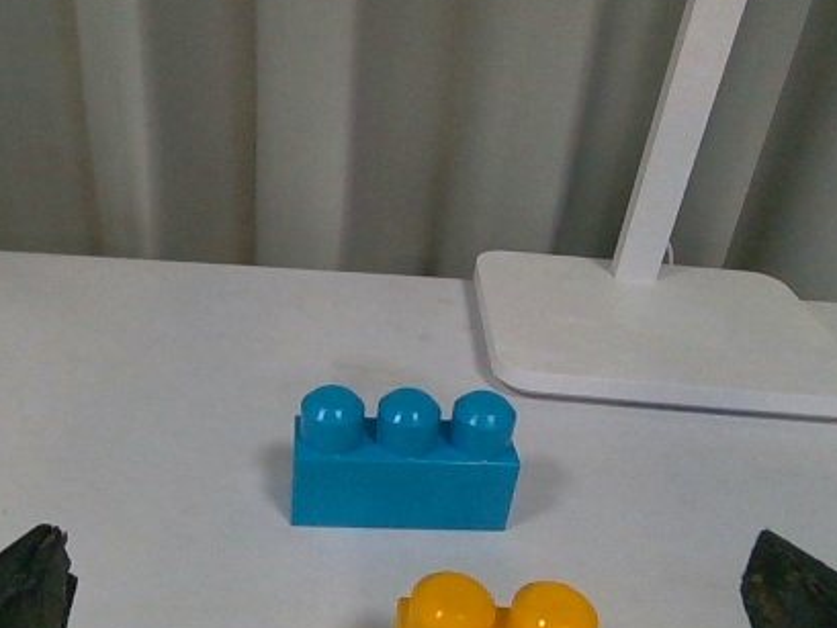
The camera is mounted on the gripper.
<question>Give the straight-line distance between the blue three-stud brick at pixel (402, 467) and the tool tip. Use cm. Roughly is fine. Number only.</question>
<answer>24</answer>
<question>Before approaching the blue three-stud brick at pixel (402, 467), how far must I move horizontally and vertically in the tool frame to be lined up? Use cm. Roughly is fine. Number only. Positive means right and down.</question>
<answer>[2, 12]</answer>
